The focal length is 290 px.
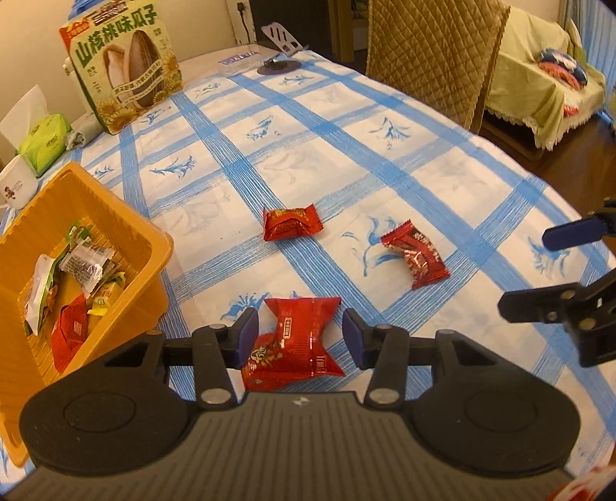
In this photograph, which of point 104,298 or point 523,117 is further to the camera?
point 523,117

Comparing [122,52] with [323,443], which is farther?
[122,52]

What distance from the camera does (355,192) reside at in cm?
25.4

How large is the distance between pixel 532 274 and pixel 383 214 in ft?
0.47

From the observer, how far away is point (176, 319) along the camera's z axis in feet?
0.65

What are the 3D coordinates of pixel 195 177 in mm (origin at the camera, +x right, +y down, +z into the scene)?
(-116, -74, 299)

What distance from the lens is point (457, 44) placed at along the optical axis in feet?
1.70

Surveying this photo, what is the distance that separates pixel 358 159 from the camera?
0.28 m

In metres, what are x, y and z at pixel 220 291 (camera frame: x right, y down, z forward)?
(-0.060, 0.036, 0.209)

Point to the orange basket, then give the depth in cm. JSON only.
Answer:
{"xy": [153, 247], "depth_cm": 15.6}

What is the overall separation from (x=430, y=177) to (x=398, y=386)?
0.794 feet

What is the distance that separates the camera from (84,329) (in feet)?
0.62

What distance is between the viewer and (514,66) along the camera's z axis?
106.3 cm

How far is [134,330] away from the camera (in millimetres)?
169

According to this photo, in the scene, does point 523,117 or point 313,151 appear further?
point 523,117

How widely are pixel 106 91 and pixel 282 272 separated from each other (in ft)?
1.49

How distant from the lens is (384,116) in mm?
330

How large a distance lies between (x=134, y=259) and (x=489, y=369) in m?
0.24
